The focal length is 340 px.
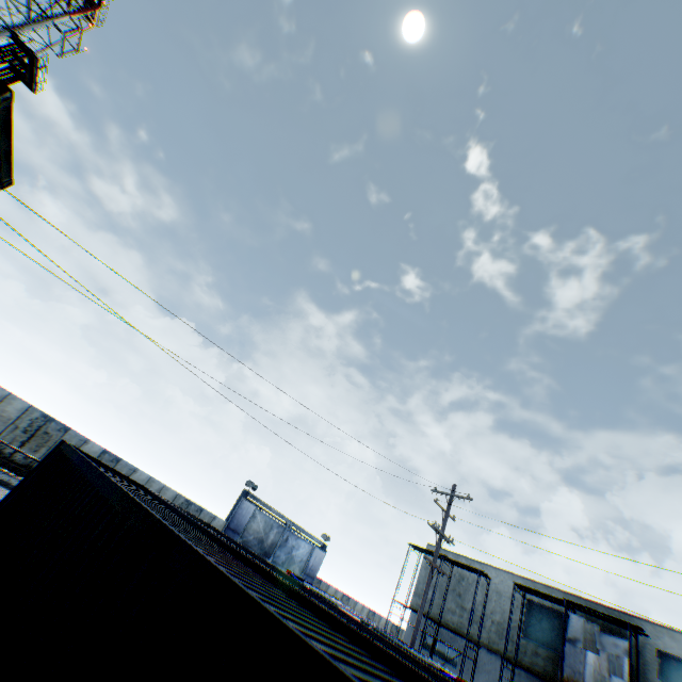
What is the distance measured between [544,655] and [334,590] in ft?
62.7

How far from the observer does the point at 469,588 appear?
26953 millimetres

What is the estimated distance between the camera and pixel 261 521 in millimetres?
29625

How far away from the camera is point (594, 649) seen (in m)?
19.1

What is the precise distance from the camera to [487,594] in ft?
83.6

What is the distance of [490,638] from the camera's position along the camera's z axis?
24.1 m

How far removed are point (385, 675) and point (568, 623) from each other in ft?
86.3

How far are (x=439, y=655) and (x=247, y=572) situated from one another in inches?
1201

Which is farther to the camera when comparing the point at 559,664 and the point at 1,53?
the point at 1,53

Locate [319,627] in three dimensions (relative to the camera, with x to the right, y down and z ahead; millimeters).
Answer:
(-217, 2843, 3389)

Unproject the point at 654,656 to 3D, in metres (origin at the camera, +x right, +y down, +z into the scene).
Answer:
(17.83, 17.95, 19.38)

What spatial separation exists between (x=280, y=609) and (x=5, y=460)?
2509cm

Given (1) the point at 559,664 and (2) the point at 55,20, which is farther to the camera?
(2) the point at 55,20

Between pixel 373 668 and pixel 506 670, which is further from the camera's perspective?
pixel 506 670

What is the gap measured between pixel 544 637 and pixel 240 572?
2936 cm

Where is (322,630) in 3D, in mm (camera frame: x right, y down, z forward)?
(-176, 2736, 3225)

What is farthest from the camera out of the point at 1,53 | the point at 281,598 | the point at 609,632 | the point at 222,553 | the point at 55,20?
the point at 55,20

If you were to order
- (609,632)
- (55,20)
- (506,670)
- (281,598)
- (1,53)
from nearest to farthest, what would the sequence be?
1. (281,598)
2. (609,632)
3. (506,670)
4. (1,53)
5. (55,20)

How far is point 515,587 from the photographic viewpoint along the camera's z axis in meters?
23.3

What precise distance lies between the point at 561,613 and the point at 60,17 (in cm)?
6473

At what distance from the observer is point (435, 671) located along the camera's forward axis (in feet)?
17.2

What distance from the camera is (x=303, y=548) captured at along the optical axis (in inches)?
1266

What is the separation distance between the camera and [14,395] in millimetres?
20031
